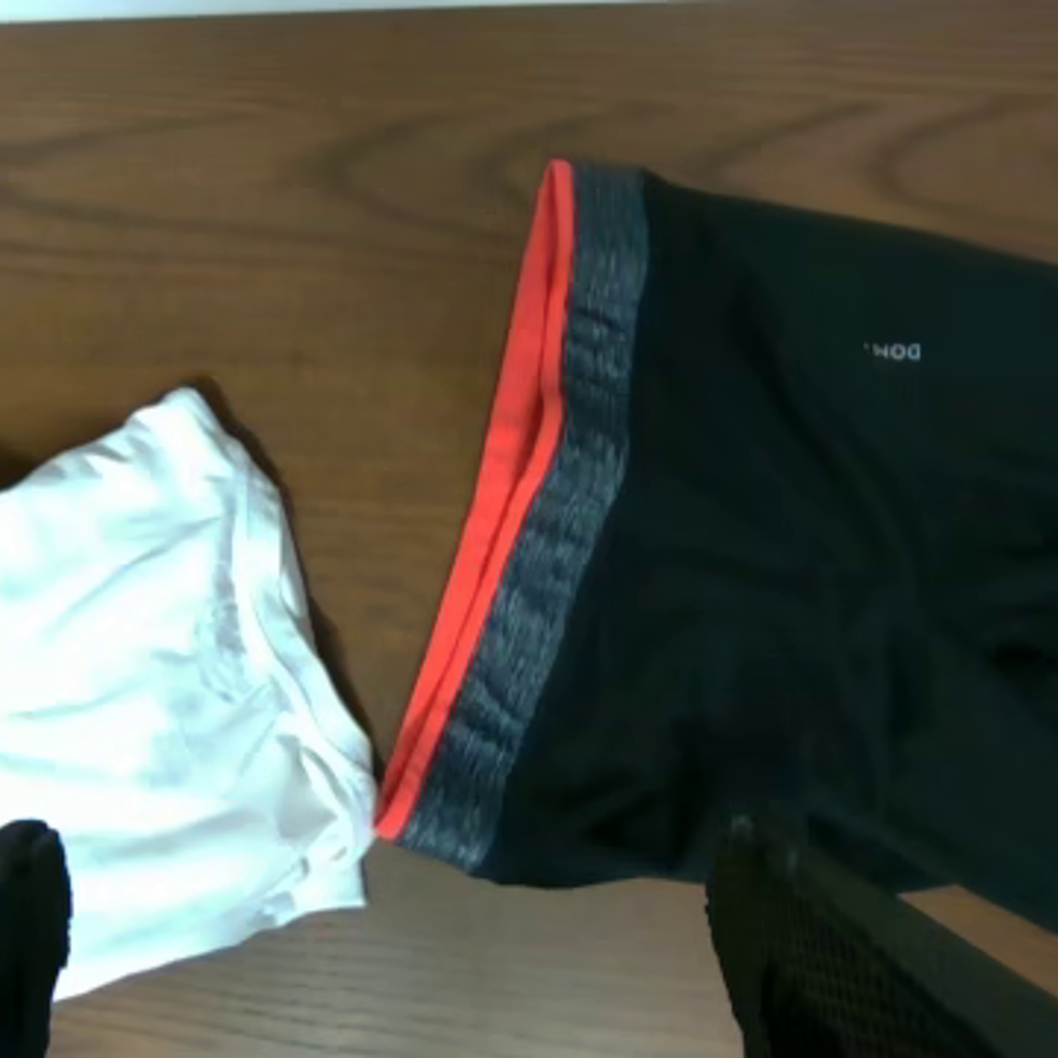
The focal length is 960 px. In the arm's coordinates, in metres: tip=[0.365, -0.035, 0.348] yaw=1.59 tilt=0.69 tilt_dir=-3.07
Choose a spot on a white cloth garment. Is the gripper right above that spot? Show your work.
White cloth garment: at (95, 695)
Spot straight below the gripper: (421, 780)
Gap right in the image ≈ -0.133 m
Gap up in the image ≈ 0.034 m
Image right, in the arm's axes = (cos(yaw), sin(yaw)) = (cos(1.59), sin(1.59)) = (-0.019, 1.000)
Image up, in the arm's axes = (-sin(yaw), cos(yaw)) = (-1.000, -0.019)
Move = gap right · image right + gap up · image up = -0.133 · (-0.019, 1.000) + 0.034 · (-1.000, -0.019) = (-0.031, -0.134) m
Goal = tip + move = (0.365, -0.035) + (-0.031, -0.134) = (0.334, -0.169) m
Distance to move = √((-0.031)² + (-0.134)²) = 0.138 m
Lined up (within 0.02 m)? 0.138 ≥ 0.02, so no
